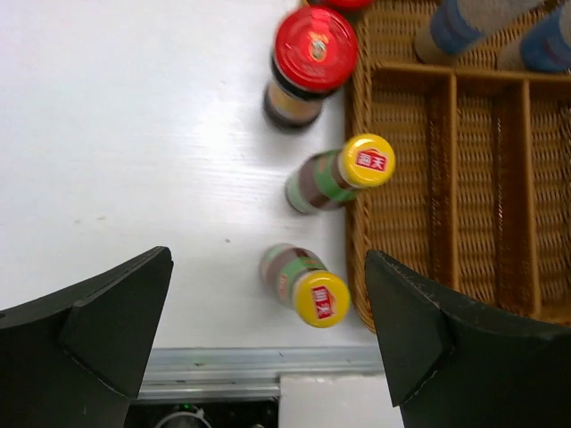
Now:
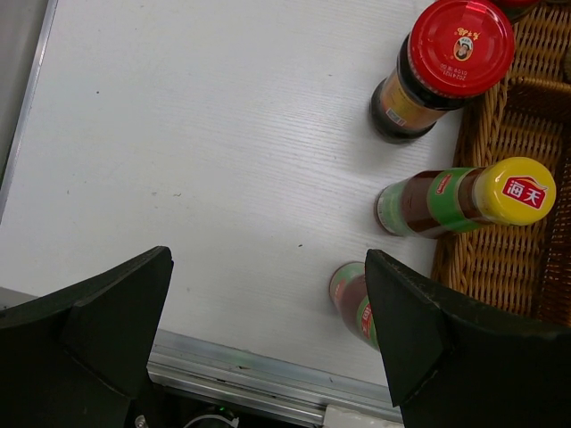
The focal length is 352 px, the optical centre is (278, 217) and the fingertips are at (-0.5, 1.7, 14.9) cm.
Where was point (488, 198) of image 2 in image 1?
[347, 171]
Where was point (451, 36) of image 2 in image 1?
[306, 41]
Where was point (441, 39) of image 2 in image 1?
[298, 45]
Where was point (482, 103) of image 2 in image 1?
[353, 89]
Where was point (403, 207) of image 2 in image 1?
[302, 189]
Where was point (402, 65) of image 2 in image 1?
[274, 70]
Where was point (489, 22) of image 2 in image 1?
[334, 27]
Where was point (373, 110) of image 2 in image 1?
[267, 108]
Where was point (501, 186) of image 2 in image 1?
[354, 159]
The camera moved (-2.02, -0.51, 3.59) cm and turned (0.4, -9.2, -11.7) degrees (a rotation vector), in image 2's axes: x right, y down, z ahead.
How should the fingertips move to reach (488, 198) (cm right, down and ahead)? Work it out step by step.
Match in image 1: (347, 171)
Lens distortion: small
Without the rotation = (347, 171) rotated by (-0.4, 9.2, 11.7) degrees = (416, 193)
Disparity in x = 416 − 488 = -72 px
Pixels from centre = 416 − 278 = 138 px
Depth = (focal length × move right − pixels from centre × move ahead) / disparity = (352 × (-2.02) − 138 × 3.59) / (-72) = (-711.04 − 495.42) / (-72) = -1206.46 / (-72) = 16.8 cm
Right of the camera = (x − centre x) × depth / focal length = (488 − 278) × 16.8 / 352 = 10.0 cm
Down from the camera = (y − centre y) × depth / focal length = (198 − 217) × 16.8 / 352 = -0.9 cm
Offset = (right, down, depth) − fingertips = (10.0, -0.9, 16.8) − (-0.5, 1.7, 14.9) = (10.5, -2.6, 1.9) cm
Between the fingers? no
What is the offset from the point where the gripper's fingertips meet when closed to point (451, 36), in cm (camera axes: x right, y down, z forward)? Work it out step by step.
Match in image 1: (306, 41)
Lens distortion: small
Without the rotation = (306, 41) rotated by (-0.4, 9.2, 11.7) degrees = (400, 54)
Disparity in x = 400 − 451 = -51 px
Pixels from centre = 400 − 278 = 122 px
Depth = (focal length × move right − pixels from centre × move ahead) / disparity = (352 × (-2.02) − 122 × 3.59) / (-51) = (-711.04 − 437.98) / (-51) = -1149.02 / (-51) = 22.5 cm
Right of the camera ≈ 11.2 cm
Down from the camera ≈ -11.8 cm
Offset = (right, down, depth) − fingertips = (11.2, -11.8, 22.5) − (-0.5, 1.7, 14.9) = (11.7, -13.5, 7.6) cm
Between the fingers? no
